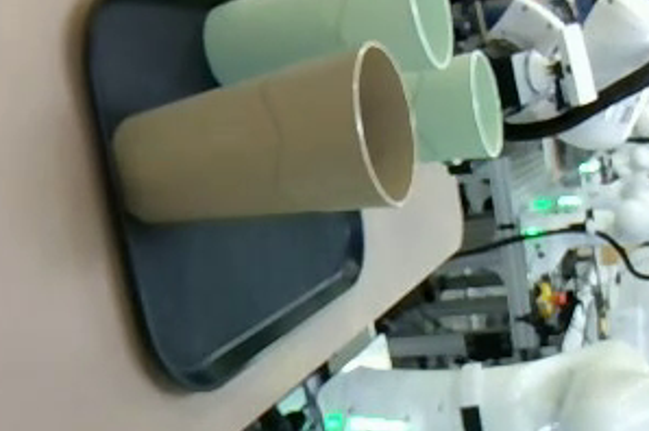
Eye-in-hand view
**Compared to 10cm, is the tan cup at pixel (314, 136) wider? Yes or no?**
no

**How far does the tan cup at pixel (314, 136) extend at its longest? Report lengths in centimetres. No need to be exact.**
Best guess, 16cm.

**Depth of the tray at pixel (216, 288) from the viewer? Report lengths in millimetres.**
I'd estimate 528mm.

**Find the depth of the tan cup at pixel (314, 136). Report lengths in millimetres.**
About 374mm.

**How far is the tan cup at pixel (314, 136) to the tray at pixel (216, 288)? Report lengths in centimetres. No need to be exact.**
Best guess: 18cm.

